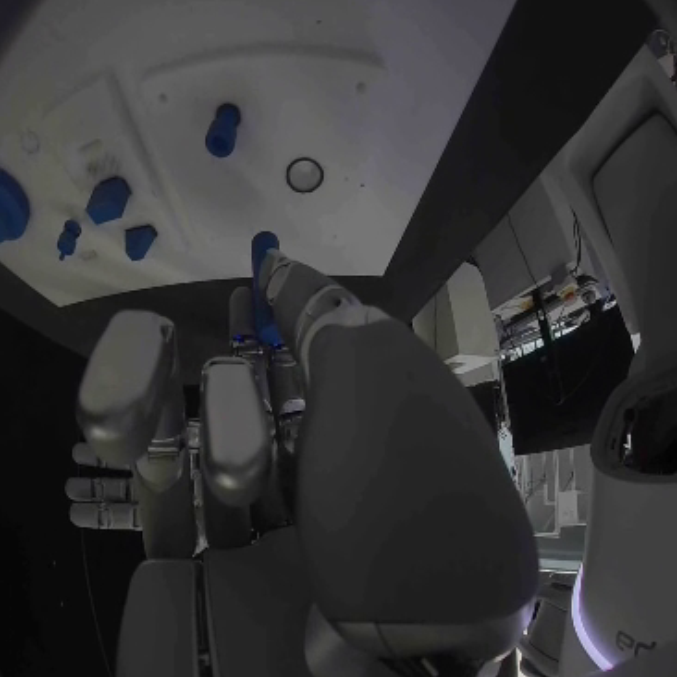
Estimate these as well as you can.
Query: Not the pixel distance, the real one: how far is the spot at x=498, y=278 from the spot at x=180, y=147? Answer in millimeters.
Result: 1151 millimeters
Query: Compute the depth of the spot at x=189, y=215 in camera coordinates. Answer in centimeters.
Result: 14.7 centimeters
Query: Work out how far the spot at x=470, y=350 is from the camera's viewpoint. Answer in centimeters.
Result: 141.8 centimeters
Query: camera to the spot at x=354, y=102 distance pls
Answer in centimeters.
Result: 10.4 centimeters
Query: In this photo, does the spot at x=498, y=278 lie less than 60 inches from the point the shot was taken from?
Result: Yes
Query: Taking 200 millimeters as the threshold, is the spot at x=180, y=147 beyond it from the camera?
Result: No
